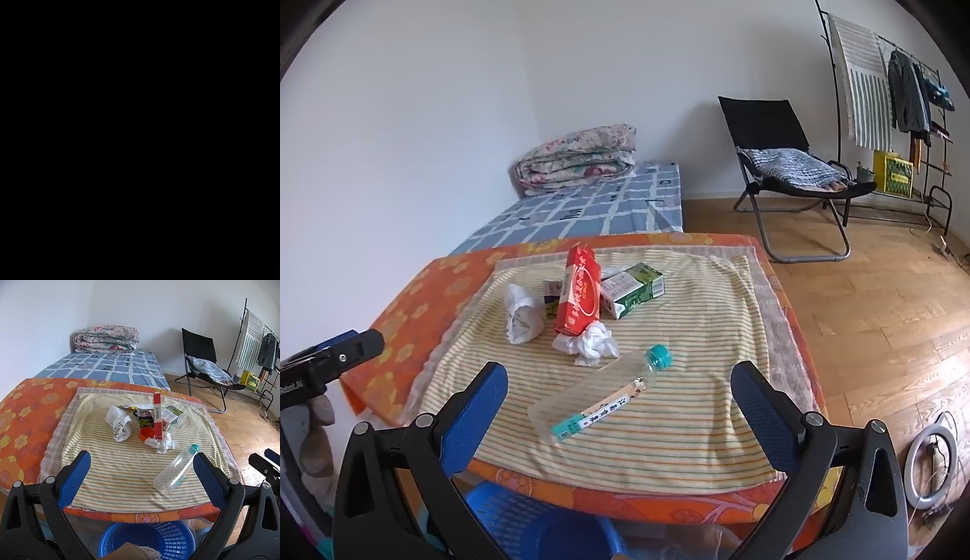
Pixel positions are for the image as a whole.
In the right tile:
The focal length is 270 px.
Query: What's the camera's distance to the surface at (676, 103)? A rough figure will do.
Result: 146 cm
Query: What's the camera's distance to the surface at (510, 160)? A rough figure will do.
Result: 144 cm
Query: What's the camera's distance to the surface at (722, 427)? A rough figure will do.
Result: 26 cm
Query: What's the camera's distance to the surface at (572, 387)? A rough figure will do.
Result: 33 cm
Query: What's the camera's distance to the surface at (791, 92)? A rough figure will do.
Result: 116 cm
Query: What's the camera's distance to the surface at (427, 267)? A rough figure will do.
Result: 88 cm
Query: What distance is the surface at (475, 245) from the camera at? A rough figure will do.
Result: 99 cm
